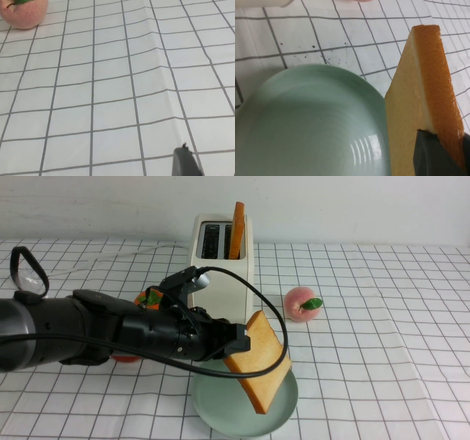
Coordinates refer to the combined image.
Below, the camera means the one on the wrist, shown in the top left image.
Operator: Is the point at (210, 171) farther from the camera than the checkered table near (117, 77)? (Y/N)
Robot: N.
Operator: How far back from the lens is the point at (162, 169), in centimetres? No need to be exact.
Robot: 23 cm.
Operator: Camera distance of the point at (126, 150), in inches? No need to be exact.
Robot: 10 in.
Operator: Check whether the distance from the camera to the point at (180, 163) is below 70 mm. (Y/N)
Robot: N.
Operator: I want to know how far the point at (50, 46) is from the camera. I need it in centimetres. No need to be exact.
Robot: 40 cm.
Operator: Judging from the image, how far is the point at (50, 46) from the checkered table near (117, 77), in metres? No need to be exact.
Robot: 0.13 m.
